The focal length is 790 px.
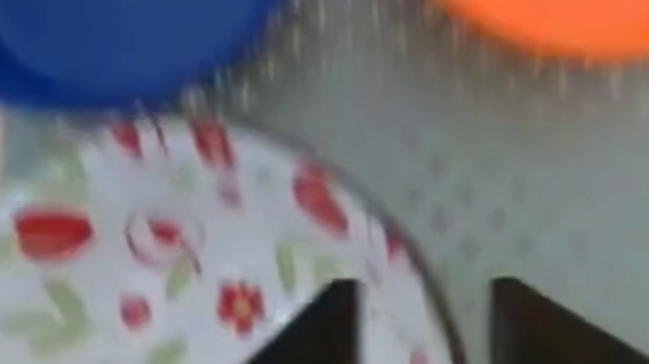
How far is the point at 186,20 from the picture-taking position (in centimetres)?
23.3

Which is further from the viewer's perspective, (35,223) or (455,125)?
(455,125)

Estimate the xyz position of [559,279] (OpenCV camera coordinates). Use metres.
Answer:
(0.068, 0.028, 0.225)

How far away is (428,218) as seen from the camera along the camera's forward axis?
8.98 inches

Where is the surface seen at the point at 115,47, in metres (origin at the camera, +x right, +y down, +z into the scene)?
(-0.060, -0.039, 0.232)

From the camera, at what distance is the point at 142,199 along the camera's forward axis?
0.597ft

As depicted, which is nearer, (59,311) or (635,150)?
(59,311)

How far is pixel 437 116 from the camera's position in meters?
0.233

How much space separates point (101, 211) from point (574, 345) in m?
0.127

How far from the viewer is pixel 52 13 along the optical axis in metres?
0.235

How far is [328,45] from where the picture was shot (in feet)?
0.777

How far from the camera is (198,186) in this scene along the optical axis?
0.180 metres

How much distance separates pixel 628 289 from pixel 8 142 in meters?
0.189

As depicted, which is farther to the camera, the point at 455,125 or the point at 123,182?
the point at 455,125

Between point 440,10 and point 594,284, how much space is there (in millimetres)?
93

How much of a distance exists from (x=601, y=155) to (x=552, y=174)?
1.6 centimetres

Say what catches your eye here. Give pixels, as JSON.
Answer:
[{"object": "white red-speckled bowl", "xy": [145, 357]}]

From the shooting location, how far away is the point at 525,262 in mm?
226
